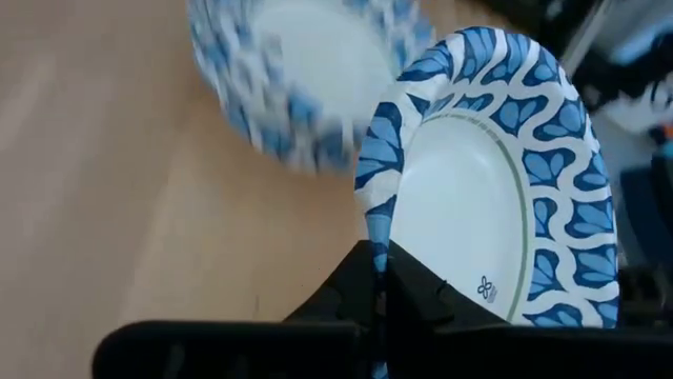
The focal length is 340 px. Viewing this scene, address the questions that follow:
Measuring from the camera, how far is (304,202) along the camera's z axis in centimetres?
25.3

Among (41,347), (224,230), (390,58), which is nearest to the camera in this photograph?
(41,347)

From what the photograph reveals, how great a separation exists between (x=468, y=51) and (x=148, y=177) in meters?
0.191

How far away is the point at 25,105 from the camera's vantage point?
19.3 cm

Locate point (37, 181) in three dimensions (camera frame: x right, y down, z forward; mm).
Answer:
(-164, -6, 182)

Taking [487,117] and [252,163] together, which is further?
[252,163]

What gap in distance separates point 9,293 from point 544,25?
28.45 inches

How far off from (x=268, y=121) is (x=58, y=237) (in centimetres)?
12.7

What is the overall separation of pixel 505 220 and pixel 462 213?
0.099ft

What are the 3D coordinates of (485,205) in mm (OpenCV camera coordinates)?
(70, 6, 164)

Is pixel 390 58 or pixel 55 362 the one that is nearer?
pixel 55 362

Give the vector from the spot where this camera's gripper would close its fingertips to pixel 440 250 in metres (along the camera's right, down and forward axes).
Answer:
(0.033, 0.005, 0.036)

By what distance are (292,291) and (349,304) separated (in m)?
0.171

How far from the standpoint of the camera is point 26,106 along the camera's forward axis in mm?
193

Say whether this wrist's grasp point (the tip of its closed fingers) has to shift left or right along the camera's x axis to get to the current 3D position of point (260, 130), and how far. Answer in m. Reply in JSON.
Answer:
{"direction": "left", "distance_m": 0.055}

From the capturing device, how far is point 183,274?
0.199 meters

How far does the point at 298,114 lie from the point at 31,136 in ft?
0.496

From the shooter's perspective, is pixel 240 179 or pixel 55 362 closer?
pixel 55 362

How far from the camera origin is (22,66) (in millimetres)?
199

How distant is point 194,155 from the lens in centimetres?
22.7

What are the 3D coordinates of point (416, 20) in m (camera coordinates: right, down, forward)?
(0.066, -0.146, 0.287)

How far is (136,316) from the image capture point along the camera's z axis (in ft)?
0.593

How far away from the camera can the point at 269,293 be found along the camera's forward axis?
217mm

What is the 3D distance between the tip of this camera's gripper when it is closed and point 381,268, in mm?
26

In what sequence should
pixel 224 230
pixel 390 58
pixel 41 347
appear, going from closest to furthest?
pixel 41 347
pixel 224 230
pixel 390 58

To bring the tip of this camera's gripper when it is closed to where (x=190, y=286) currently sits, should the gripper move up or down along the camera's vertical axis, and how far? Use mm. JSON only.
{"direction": "down", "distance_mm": 36}

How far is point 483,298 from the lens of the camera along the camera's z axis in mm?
154
